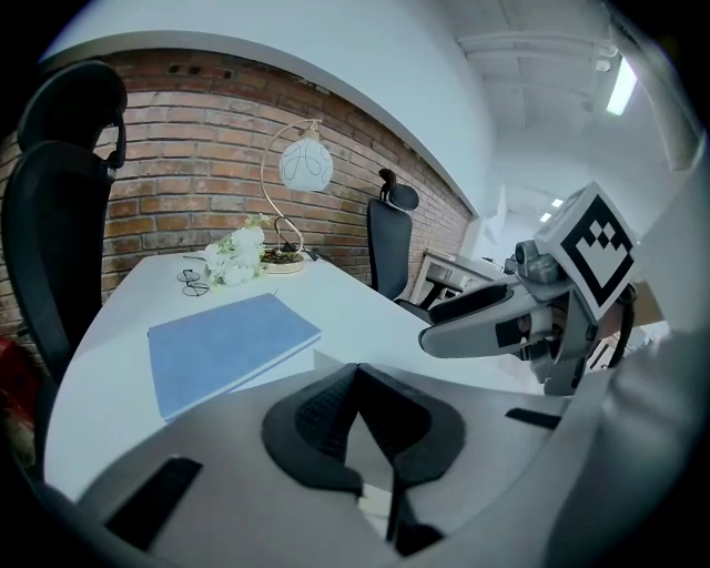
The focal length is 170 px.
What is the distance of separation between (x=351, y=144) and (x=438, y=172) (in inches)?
32.51

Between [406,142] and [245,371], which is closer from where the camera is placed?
[245,371]

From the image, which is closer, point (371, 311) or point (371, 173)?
point (371, 311)

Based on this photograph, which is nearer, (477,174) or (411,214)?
(411,214)

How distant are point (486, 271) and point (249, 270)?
1899 millimetres

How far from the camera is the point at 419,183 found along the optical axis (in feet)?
3.574

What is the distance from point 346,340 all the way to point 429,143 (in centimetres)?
116.5

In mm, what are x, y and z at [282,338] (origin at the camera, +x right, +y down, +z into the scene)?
(-99, 74, 209)

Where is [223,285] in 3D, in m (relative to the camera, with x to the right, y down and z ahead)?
(-0.277, 0.003, 0.298)

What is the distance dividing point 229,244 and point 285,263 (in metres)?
0.152

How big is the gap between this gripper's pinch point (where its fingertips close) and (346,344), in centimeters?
13.9

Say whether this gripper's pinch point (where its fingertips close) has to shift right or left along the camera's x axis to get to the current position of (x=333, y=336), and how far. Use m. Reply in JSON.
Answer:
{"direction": "left", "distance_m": 0.043}

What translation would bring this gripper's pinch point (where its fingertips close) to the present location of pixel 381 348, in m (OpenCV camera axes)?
(0.031, 0.047, 0.137)

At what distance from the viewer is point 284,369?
0.178m

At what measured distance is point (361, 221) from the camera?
89.3 cm

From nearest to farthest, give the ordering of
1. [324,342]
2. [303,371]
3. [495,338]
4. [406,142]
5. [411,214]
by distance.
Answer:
[495,338], [303,371], [324,342], [406,142], [411,214]

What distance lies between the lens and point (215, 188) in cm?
41.4

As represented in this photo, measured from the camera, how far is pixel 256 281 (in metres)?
0.354

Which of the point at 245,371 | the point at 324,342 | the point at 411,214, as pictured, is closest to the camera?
the point at 245,371

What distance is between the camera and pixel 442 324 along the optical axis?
0.421 feet

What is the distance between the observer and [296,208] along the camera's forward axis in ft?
2.090

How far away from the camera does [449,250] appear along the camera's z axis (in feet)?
6.775

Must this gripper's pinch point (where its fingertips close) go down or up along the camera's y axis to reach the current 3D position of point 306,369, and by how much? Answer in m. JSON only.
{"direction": "down", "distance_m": 0.051}

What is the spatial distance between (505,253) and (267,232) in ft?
21.492

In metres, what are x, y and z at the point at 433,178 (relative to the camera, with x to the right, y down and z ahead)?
(0.631, -0.869, 1.167)

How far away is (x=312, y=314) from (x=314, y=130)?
437 millimetres

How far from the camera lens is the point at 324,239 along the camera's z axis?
0.790 metres
